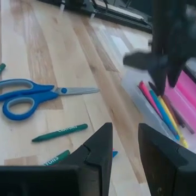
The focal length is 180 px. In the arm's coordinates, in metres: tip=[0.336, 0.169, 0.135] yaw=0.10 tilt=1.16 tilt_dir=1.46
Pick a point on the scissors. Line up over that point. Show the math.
Scissors: pixel (23, 93)
Going straight down, the gripper lands at: (61, 195)
Gap right in the image ≈ -0.086 m
Gap up in the image ≈ 0.132 m
Image right, in the arm's axes = (cos(yaw), sin(yaw)) = (cos(0.10), sin(0.10)) = (0.995, 0.100)
Image up, in the arm's axes = (-sin(yaw), cos(yaw)) = (-0.100, 0.995)
Move = gap right × image right + gap up × image up = -0.086 × (0.995, 0.100) + 0.132 × (-0.100, 0.995) = (-0.099, 0.123) m
Goal = tip + move = (0.336, 0.169) + (-0.099, 0.123) = (0.237, 0.292) m
Distance to move = √((-0.099)² + 0.123²) = 0.158 m
Already lined up (within 0.02 m)? 0.158 ≥ 0.02, so no
